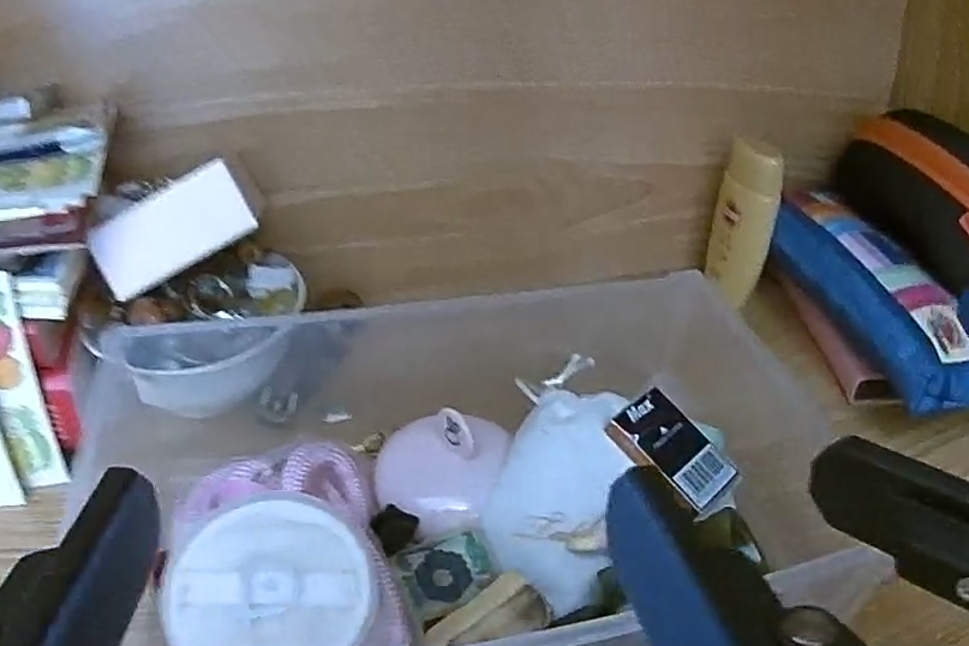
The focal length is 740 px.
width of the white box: 3.6 centimetres
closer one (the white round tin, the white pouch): the white round tin
